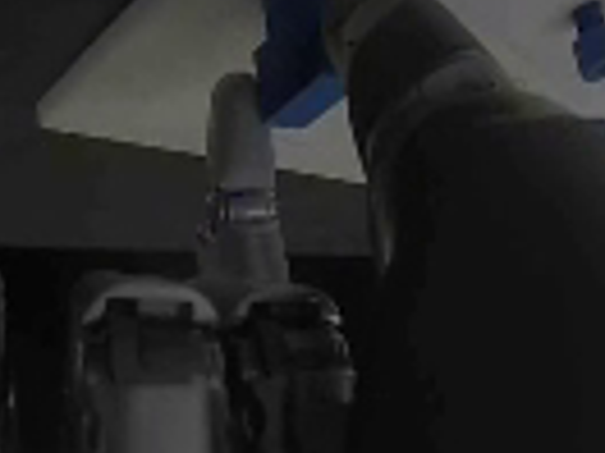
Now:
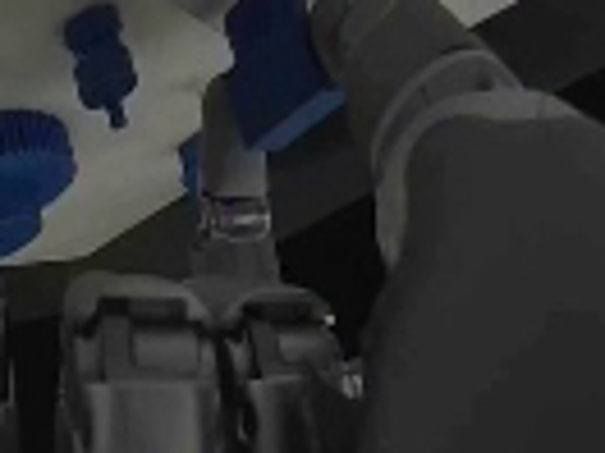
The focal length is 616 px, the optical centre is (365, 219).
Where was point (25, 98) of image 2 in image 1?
out of view
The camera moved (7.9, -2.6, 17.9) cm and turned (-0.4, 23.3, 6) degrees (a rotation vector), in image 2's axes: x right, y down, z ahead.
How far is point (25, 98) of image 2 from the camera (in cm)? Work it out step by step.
In image 1: out of view, so can't triangulate
Estimated depth ~ 14.2 cm
